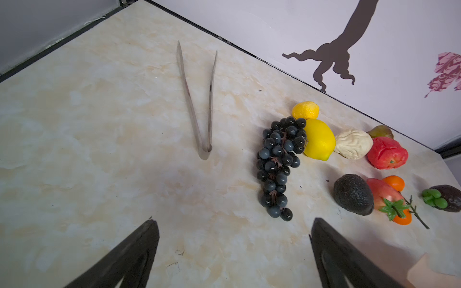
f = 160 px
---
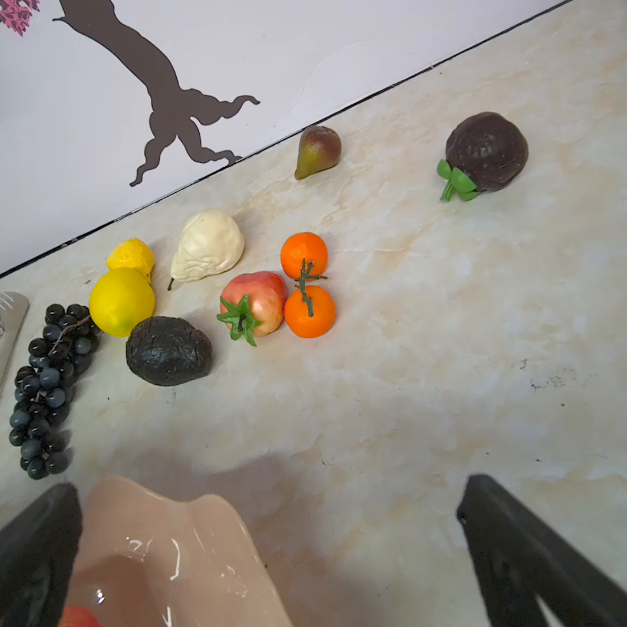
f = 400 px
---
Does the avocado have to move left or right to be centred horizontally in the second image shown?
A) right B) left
A
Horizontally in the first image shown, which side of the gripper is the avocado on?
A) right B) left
A
